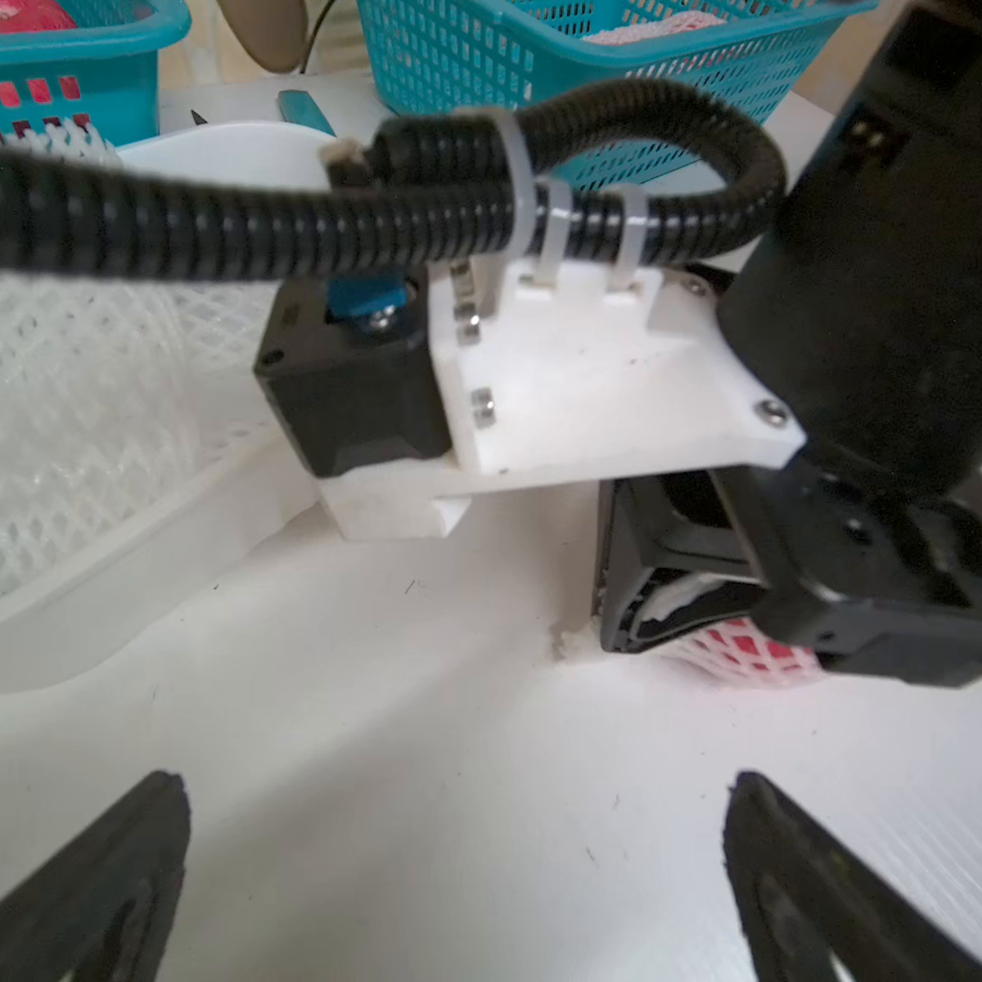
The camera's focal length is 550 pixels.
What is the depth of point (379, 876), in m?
0.159
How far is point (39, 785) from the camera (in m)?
0.160
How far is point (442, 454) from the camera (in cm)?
9.9
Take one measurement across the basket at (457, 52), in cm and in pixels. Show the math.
Actual size ≈ 32.6 cm
Opposite edges: (371, 60), (812, 60)
Apparent size = 812 − 371 = 441 px
